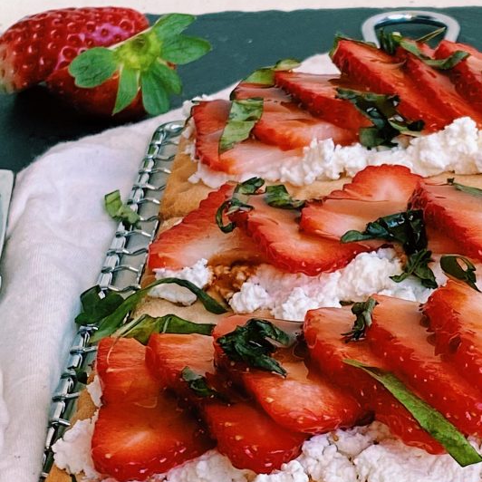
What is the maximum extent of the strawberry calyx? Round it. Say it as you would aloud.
four centimetres
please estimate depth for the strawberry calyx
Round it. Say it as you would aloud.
fifty-two centimetres
